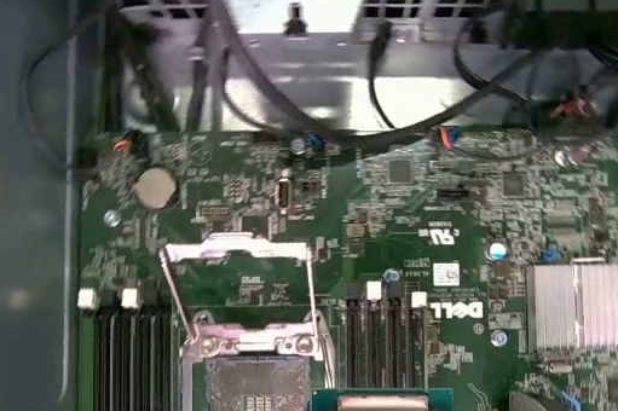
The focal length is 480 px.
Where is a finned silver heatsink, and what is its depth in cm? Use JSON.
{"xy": [579, 305], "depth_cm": 23.3}
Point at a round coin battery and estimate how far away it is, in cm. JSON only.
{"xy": [155, 186], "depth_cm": 23.8}
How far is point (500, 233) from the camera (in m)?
0.245
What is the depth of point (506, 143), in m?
0.247
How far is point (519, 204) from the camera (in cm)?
24.6
